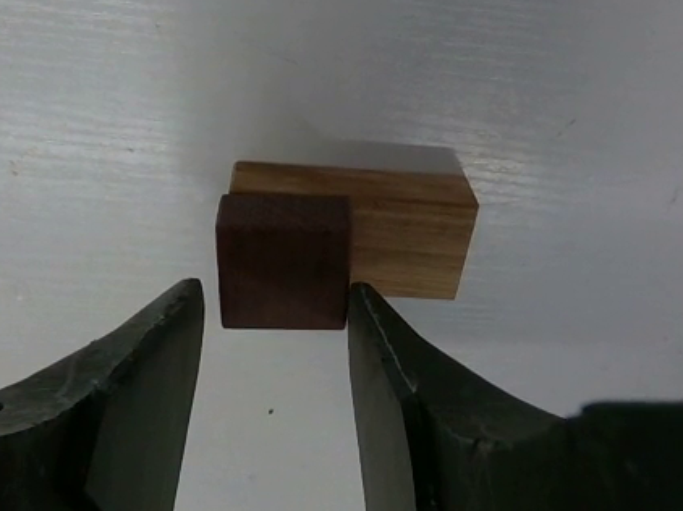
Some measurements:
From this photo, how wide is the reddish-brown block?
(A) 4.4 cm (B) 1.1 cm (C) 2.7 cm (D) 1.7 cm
(C) 2.7 cm
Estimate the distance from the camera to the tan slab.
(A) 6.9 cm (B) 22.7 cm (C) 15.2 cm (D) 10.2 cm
(C) 15.2 cm
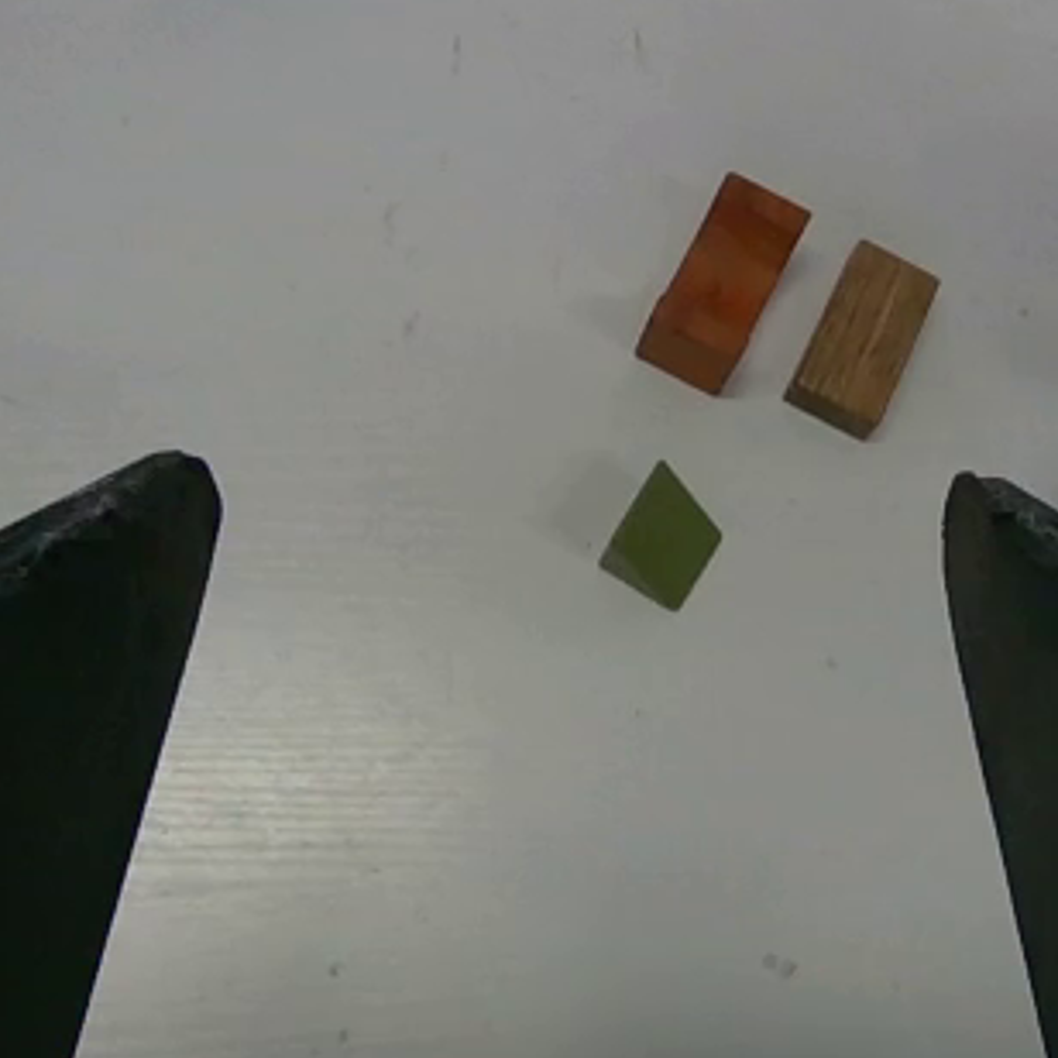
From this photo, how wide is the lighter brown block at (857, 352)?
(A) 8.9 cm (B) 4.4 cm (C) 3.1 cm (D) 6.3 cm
(C) 3.1 cm
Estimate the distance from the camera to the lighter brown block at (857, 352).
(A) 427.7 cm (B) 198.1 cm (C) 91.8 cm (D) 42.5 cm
(D) 42.5 cm
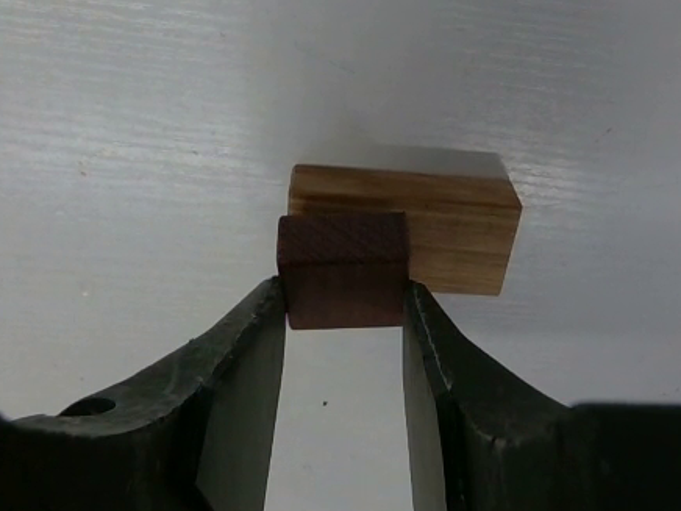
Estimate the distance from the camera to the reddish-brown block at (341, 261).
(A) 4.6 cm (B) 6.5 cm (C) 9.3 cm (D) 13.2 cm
(D) 13.2 cm
